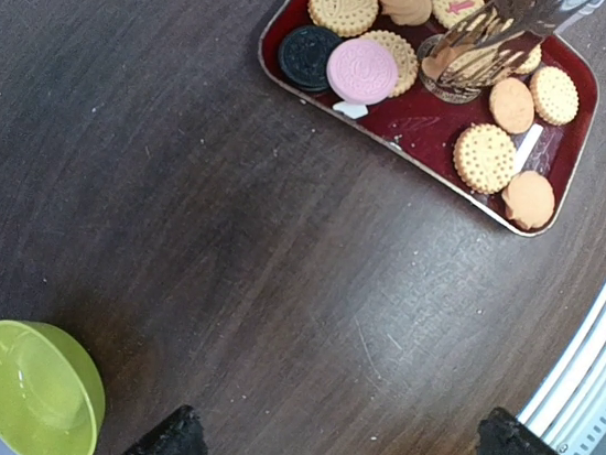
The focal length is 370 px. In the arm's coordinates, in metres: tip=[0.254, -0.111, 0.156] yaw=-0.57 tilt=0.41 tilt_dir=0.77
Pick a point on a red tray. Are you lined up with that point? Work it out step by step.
Red tray: at (420, 127)
Spot straight below the gripper: (319, 315)
Gap right in the image ≈ 0.067 m
Gap up in the image ≈ 0.126 m
Image right, in the arm's axes = (cos(yaw), sin(yaw)) = (cos(-0.57), sin(-0.57)) = (0.842, -0.540)
Image up, in the arm's axes = (-sin(yaw), cos(yaw)) = (0.540, 0.842)
Move = gap right × image right + gap up × image up = 0.067 × (0.842, -0.540) + 0.126 × (0.540, 0.842) = (0.124, 0.070) m
New position = tip + move = (0.254, -0.111) + (0.124, 0.070) = (0.378, -0.041) m
Length of the move = √(0.124² + 0.070²) = 0.142 m
Lined up (within 0.02 m)? 0.142 ≥ 0.02, so no
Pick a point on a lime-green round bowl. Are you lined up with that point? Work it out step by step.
Lime-green round bowl: at (38, 380)
Spot straight below the gripper: (319, 315)
Gap right in the image ≈ -0.220 m
Gap up in the image ≈ -0.058 m
Image right, in the arm's axes = (cos(yaw), sin(yaw)) = (cos(-0.57), sin(-0.57)) = (0.842, -0.540)
Image up, in the arm's axes = (-sin(yaw), cos(yaw)) = (0.540, 0.842)
Move = gap right × image right + gap up × image up = -0.220 × (0.842, -0.540) + (-0.058) × (0.540, 0.842) = (-0.217, 0.070) m
New position = tip + move = (0.254, -0.111) + (-0.217, 0.070) = (0.037, -0.041) m
Length of the move = √((-0.217)² + 0.070²) = 0.228 m
Lined up (within 0.02 m)? 0.228 ≥ 0.02, so no
